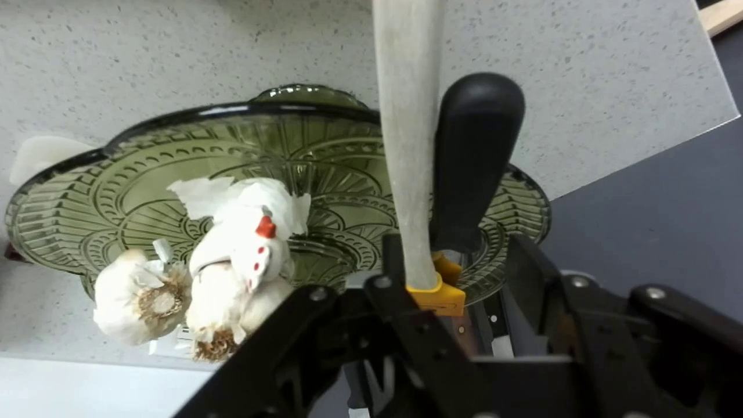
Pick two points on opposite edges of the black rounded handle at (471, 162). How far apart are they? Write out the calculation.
Actual size ≈ 2.7 cm
Opposite edges: (434, 157), (504, 168)
Size in the image = √((504 - 434)² + (168 - 157)²) = 71 px
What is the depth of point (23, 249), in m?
0.22
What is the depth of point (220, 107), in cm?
15.1
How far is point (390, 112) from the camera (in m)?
0.14
